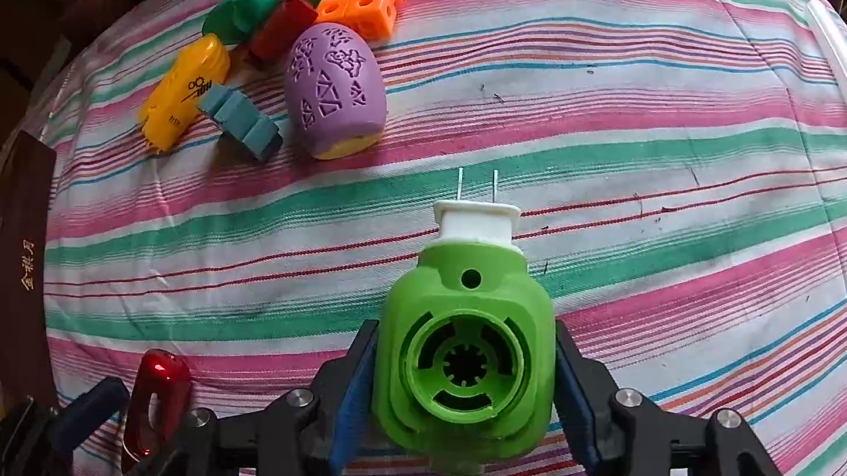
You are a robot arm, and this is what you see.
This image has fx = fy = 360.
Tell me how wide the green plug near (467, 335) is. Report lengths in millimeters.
48
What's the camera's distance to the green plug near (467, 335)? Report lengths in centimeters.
8.6
